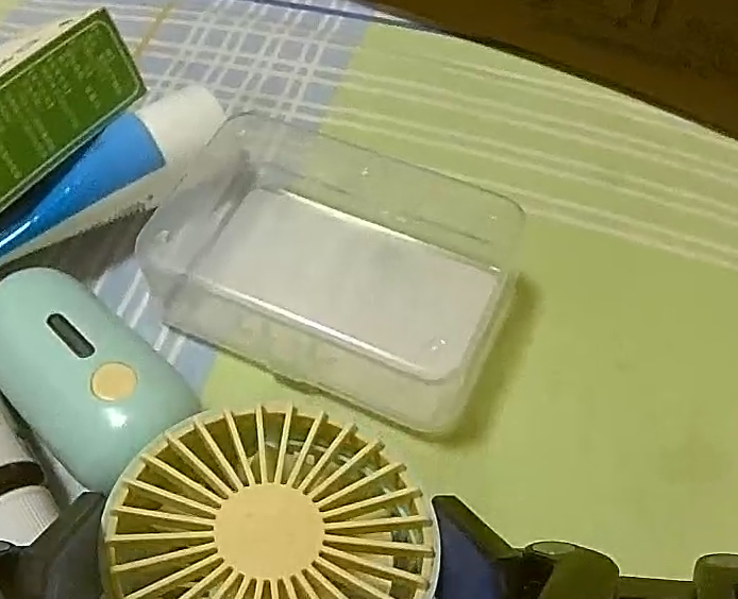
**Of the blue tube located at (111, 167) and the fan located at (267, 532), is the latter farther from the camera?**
no

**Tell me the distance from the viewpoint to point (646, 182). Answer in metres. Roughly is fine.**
0.24 metres

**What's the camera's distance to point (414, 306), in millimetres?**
211 millimetres

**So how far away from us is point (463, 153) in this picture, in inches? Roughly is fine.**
10 inches

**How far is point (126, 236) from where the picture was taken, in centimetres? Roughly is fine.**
22 centimetres

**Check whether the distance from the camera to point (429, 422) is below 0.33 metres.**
yes

